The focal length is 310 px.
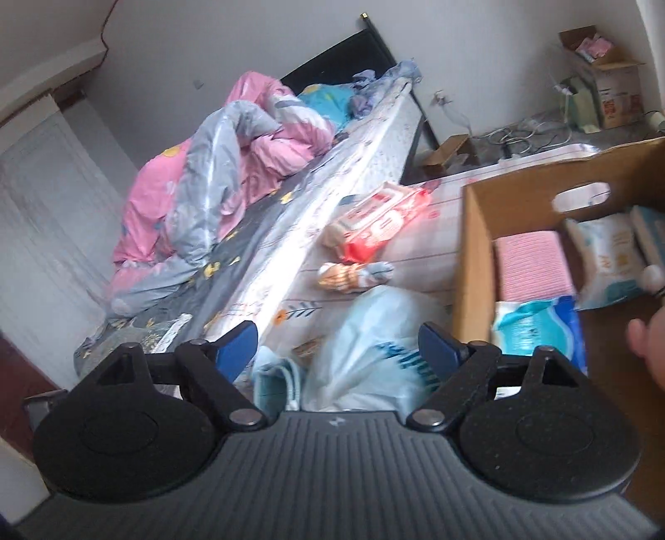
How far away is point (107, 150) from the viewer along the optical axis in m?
2.78

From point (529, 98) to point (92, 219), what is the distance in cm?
347.8

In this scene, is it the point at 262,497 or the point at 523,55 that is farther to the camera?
the point at 523,55

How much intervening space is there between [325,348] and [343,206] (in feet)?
1.70

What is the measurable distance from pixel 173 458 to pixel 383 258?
1.645 feet

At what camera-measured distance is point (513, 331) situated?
0.24 m

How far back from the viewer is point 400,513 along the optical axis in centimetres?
3.3

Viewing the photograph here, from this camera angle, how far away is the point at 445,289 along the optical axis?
1.314 feet

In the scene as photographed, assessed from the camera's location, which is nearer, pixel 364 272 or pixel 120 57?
pixel 364 272

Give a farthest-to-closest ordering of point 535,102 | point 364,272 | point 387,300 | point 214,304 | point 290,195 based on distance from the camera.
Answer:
point 535,102 → point 290,195 → point 214,304 → point 364,272 → point 387,300

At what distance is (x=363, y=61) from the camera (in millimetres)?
1629

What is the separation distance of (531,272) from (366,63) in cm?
178.4

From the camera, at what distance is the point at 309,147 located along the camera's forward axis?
1165 mm

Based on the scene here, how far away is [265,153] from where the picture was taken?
3.646 feet

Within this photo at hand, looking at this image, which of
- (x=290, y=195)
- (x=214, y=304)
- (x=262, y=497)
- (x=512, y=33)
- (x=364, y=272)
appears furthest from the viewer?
(x=512, y=33)

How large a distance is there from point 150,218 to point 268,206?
561 millimetres

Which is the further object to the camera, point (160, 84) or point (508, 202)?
point (160, 84)

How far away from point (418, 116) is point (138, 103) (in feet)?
9.02

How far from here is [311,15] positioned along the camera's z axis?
1.54 meters

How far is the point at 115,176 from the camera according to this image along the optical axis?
9.412 ft

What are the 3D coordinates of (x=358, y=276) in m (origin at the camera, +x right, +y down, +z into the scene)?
(0.033, 0.035, 0.471)

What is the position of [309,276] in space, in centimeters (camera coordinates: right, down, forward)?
(-5.3, 4.4, 60.2)

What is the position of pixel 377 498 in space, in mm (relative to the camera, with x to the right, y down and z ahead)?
(6, 37, 36)
